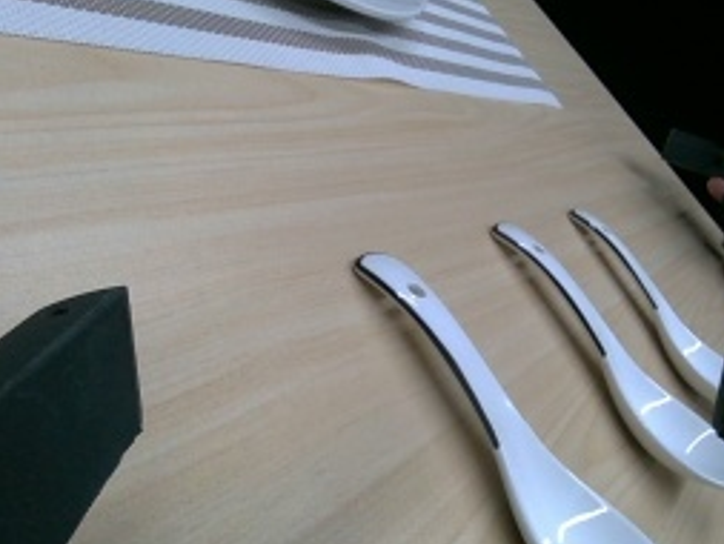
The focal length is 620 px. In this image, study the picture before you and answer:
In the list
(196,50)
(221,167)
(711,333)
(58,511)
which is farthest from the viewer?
(711,333)

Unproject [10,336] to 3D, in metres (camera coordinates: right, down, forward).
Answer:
(-0.040, 0.007, 0.070)

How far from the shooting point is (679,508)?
0.753ft

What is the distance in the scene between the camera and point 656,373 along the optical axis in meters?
0.29

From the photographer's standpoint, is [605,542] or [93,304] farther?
[605,542]

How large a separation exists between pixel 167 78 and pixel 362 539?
141 millimetres

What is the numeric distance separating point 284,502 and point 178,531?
2.4 cm

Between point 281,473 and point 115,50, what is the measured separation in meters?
0.13

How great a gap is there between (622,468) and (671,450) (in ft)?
0.06

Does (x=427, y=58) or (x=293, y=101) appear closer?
(x=293, y=101)

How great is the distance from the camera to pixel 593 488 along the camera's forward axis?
0.667ft

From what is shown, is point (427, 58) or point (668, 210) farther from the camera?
point (668, 210)

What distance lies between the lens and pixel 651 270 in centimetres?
36.7

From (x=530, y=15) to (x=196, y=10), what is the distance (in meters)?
0.43

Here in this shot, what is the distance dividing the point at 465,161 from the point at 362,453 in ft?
0.57

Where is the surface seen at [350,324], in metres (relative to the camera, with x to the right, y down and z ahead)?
(-0.003, 0.015, 0.176)

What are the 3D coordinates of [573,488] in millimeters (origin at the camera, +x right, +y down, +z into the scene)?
(60, 61, 175)

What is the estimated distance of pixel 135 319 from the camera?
136mm

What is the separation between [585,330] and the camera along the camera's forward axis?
0.868ft

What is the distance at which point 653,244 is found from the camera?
40.0 cm

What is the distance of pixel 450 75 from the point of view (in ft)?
1.13

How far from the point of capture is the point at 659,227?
43.2 cm

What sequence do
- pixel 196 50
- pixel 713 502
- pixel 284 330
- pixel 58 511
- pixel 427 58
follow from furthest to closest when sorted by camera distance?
1. pixel 427 58
2. pixel 713 502
3. pixel 196 50
4. pixel 284 330
5. pixel 58 511
